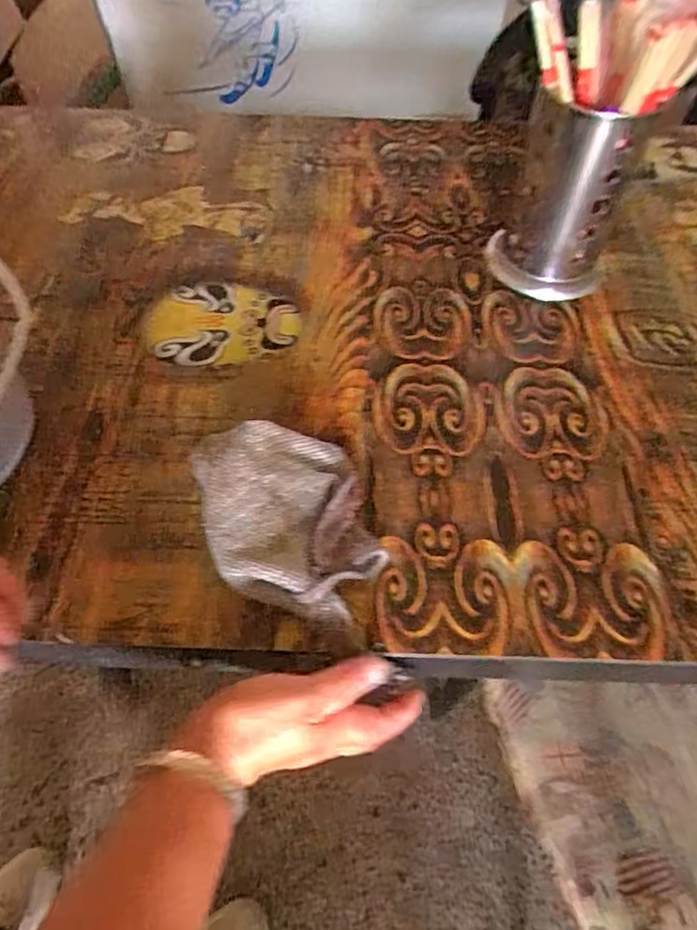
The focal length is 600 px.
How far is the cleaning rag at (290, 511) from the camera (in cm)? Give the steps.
Edges: (290, 429), (290, 613)
True span ~ 12.3 cm
Apparent span = 613 - 429 = 184 px
Depth = focal length * true span / apparent span = 600 * 12.3 / 184 = 40.1 cm
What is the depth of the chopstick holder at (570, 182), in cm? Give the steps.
Edges: (596, 110), (534, 300)
True span ~ 18.6 cm
Apparent span = sqrt((596 - 534)**2 + (300 - 110)**2) = 200 px
Depth = focal length * true span / apparent span = 600 * 18.6 / 200 = 55.8 cm
